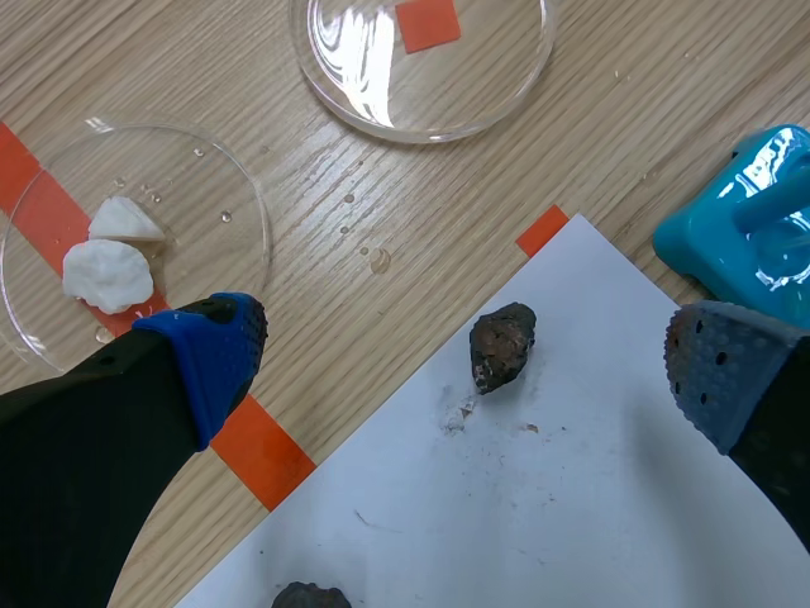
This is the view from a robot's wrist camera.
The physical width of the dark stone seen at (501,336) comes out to 0.7 inches.
